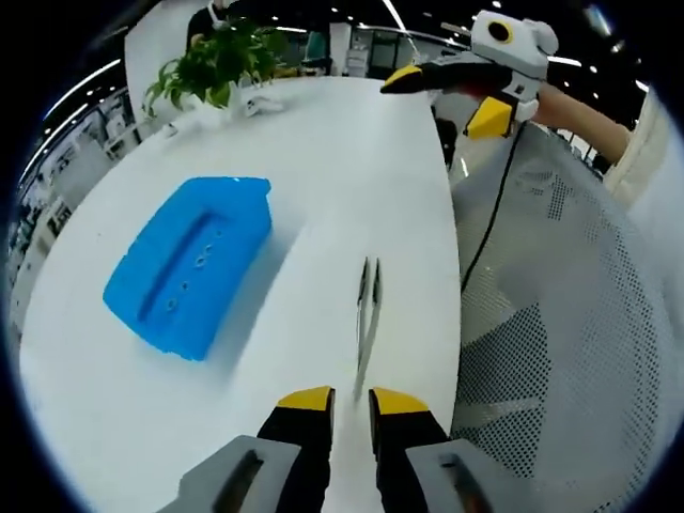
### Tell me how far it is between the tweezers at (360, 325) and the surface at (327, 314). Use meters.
0.027 m

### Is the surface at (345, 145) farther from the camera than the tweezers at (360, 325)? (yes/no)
Yes

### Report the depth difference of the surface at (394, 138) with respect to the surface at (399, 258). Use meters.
0.168 m

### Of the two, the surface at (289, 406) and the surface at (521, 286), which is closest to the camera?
The surface at (289, 406)

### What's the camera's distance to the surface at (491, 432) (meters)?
0.128 m

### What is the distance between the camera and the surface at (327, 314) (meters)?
0.175 m

